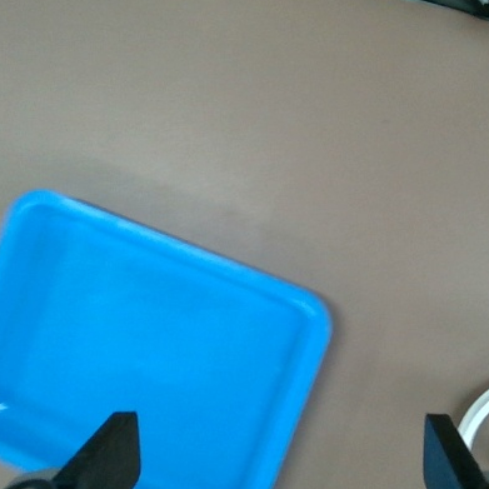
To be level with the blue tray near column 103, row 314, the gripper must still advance 32cm.
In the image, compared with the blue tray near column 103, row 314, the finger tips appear lower.
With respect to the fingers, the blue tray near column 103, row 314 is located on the left.
